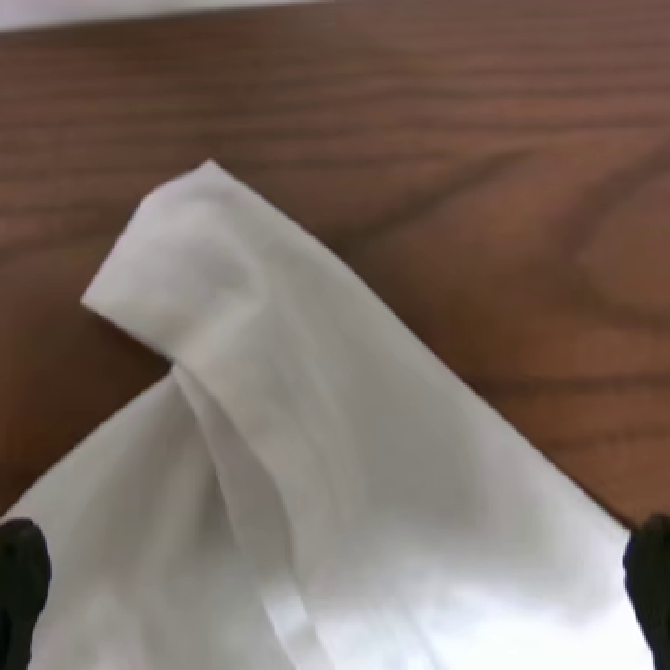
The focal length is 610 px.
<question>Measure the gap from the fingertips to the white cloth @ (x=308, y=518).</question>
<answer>4.5 centimeters</answer>
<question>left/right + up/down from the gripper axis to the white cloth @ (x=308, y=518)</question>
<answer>0.6 centimeters to the left / 2.7 centimeters down</answer>
